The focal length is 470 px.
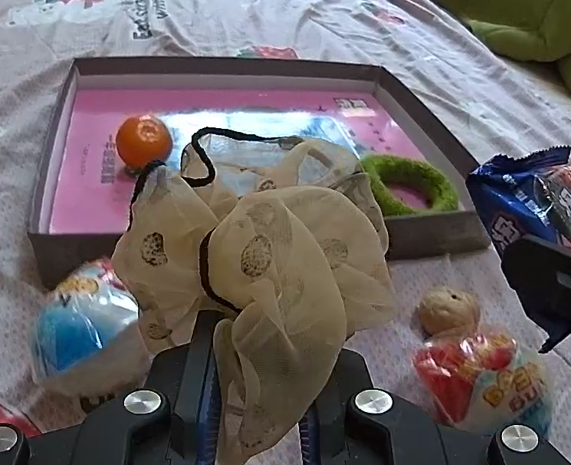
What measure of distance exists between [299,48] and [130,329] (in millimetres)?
441

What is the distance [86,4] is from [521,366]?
600 mm

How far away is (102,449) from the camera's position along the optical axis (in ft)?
0.21

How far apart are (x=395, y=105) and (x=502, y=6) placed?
46.6cm

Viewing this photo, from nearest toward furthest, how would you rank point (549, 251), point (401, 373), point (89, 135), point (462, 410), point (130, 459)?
1. point (130, 459)
2. point (549, 251)
3. point (462, 410)
4. point (401, 373)
5. point (89, 135)

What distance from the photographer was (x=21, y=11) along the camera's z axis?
18.60 inches

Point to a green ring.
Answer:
(413, 184)

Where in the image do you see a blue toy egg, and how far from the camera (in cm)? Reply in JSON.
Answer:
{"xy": [76, 338], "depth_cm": 16.0}

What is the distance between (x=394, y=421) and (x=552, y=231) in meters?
0.10

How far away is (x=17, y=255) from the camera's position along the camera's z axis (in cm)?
23.8

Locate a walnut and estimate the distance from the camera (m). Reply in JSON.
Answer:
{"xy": [449, 311], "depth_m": 0.232}

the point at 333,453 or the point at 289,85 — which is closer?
the point at 333,453

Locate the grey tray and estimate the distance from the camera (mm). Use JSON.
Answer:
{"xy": [432, 123], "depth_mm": 386}

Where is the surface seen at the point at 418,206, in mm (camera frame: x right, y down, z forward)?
(94, -18, 327)

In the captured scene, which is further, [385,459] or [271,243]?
[271,243]

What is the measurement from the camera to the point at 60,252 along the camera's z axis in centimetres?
22.1

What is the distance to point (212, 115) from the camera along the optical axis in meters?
0.38

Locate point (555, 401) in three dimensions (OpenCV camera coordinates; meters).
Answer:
(0.154, 0.100, 0.228)

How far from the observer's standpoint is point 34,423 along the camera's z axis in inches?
6.70

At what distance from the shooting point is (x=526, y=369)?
0.18m

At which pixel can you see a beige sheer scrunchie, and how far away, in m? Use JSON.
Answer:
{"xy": [256, 268], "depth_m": 0.096}

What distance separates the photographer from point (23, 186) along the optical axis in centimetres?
27.9
